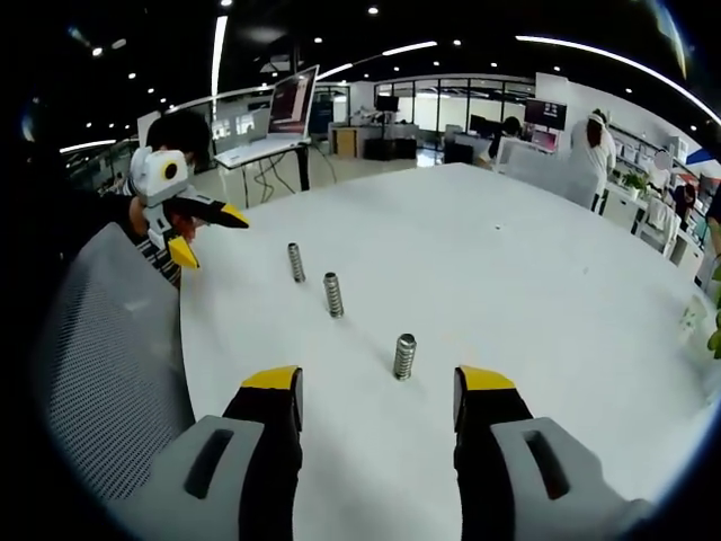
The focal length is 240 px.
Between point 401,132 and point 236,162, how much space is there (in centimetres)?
490.6

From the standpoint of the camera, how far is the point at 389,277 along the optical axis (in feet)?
1.086

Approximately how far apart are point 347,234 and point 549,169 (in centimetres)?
101.3

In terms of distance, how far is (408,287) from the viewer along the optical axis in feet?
1.025

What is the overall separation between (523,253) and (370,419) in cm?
38.9

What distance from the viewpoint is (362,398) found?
18.9 cm

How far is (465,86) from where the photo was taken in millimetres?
4085

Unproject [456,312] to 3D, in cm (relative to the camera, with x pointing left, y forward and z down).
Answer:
(-10.6, 27.1, 5.5)

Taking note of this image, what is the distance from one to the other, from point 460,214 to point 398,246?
0.722ft

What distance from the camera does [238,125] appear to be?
4466 millimetres

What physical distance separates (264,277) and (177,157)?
22.8cm

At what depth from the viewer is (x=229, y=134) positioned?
4.485 meters

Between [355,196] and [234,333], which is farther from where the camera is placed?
[355,196]

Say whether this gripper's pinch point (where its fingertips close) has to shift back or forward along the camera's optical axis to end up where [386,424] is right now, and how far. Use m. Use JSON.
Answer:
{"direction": "forward", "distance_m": 0.042}

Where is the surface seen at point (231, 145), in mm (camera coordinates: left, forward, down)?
(3387, 4629, -2987)

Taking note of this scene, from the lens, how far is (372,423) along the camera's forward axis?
0.552 feet

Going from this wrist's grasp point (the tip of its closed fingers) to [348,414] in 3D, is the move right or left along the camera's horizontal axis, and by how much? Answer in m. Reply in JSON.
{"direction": "left", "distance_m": 0.021}

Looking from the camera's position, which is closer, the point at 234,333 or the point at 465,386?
the point at 465,386

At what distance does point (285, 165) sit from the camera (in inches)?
142.60

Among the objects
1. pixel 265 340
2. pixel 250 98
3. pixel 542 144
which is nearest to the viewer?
pixel 265 340

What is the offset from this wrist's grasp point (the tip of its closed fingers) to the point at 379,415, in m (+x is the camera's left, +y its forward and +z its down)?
(-0.005, 0.049, 0.064)

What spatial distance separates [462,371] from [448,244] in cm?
33.8

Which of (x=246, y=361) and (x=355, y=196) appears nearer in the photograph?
(x=246, y=361)

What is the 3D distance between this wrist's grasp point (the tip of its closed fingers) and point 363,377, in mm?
92

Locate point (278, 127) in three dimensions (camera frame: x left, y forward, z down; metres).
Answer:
(0.328, 0.719, -0.507)

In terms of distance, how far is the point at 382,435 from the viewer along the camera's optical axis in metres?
0.158

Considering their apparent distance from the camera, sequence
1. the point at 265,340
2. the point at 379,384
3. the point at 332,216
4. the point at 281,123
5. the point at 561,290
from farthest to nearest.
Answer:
the point at 281,123 > the point at 332,216 > the point at 561,290 > the point at 265,340 > the point at 379,384
